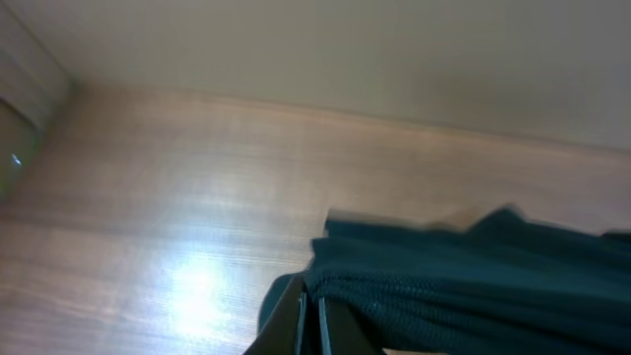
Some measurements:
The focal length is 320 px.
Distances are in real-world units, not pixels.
Next, the distance between the spot at pixel 105,185 and the spot at pixel 244,104.
26.0 cm
Next, the distance between the spot at pixel 609,138 and the spot at pixel 29,44.
93.9 cm
Next, the distance between the spot at pixel 181,185 and the spot at pixel 144,281.
14.7 cm
Is the distance from the camera to the spot at pixel 105,185 smaller than the distance from the camera to the spot at pixel 144,281? Reply YES or NO.
NO
Is the spot at pixel 609,138 less than 100 cm out from the lens? Reply YES or NO.
YES
As seen in the photo, which lies farther from the camera: the spot at pixel 244,104 or the spot at pixel 223,55?
The spot at pixel 244,104
Camera distance of the spot at pixel 29,44?
51.7 cm
